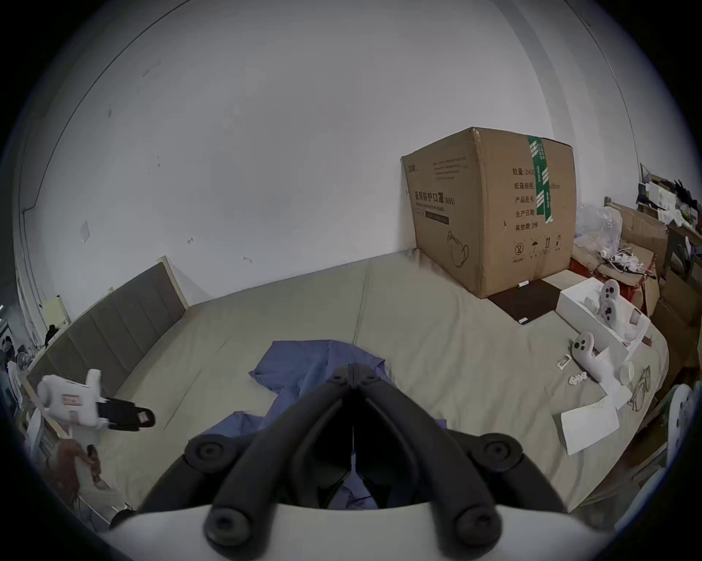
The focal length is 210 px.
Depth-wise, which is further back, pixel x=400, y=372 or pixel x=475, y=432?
pixel x=400, y=372
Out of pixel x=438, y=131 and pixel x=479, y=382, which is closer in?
pixel x=479, y=382
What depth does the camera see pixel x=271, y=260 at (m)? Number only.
1.079
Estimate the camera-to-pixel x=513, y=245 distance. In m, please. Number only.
0.493
